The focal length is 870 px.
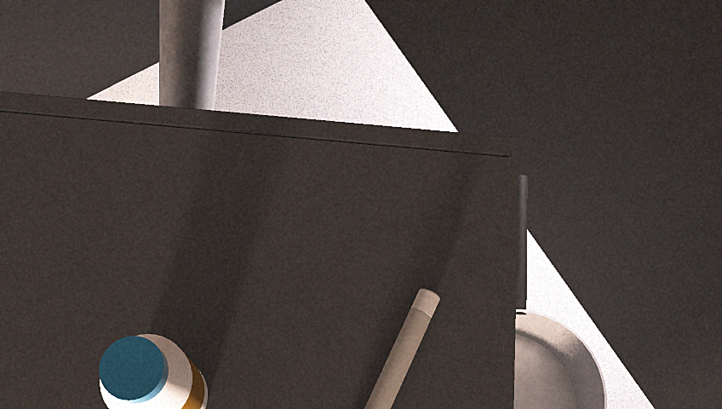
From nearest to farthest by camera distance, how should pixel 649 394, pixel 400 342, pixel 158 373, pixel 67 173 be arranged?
pixel 158 373, pixel 400 342, pixel 67 173, pixel 649 394

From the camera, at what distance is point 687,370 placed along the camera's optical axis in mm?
1804

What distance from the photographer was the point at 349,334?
521 mm

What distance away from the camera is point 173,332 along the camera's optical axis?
517 mm

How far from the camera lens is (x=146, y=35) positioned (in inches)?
47.41

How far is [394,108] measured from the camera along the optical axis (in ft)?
4.157

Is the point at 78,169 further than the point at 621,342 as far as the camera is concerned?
No

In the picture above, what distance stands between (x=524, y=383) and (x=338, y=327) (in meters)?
0.674

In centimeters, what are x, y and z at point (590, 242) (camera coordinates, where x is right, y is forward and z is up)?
(49.9, 189.1, -8.2)

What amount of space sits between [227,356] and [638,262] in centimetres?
152.7

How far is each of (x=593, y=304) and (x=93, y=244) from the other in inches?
58.22

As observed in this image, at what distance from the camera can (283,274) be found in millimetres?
531

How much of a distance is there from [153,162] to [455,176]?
192mm

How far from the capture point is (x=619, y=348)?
5.952 ft

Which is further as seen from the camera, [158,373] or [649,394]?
[649,394]

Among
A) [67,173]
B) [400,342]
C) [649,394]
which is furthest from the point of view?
[649,394]

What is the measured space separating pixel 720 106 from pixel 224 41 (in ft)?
4.144

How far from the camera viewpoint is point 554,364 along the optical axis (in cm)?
114.5

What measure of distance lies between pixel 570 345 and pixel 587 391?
0.062 m

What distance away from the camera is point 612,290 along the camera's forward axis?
6.089 feet

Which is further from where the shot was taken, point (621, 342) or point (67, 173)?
point (621, 342)

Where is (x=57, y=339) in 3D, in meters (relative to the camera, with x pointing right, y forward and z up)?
(-0.179, 0.513, -0.080)

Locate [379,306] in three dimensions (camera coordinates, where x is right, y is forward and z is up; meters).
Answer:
(0.011, 0.527, -0.062)
